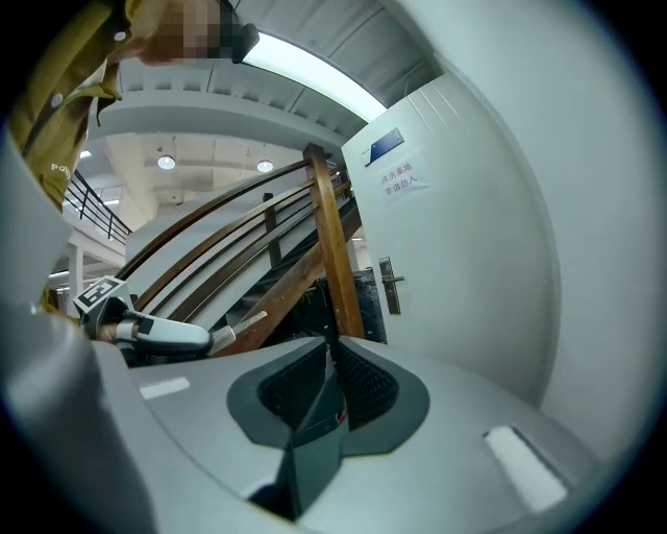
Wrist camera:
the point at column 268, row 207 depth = 1.0 m
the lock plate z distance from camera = 0.9 m
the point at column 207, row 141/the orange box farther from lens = No orange box in this image
